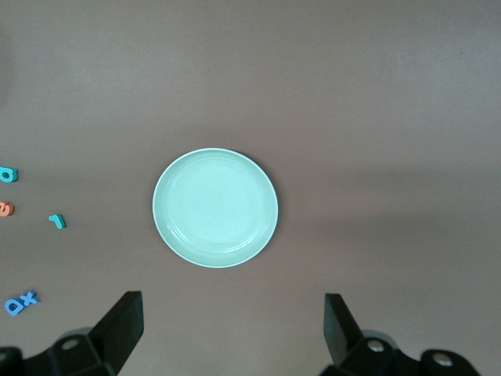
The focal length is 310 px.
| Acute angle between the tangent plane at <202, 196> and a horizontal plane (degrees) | 1 degree |
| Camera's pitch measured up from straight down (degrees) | 14 degrees |
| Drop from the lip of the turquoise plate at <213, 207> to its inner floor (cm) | 1.9 cm |
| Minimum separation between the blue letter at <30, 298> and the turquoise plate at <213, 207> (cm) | 28.0 cm |
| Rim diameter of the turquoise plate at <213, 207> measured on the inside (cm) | 18.9 cm |
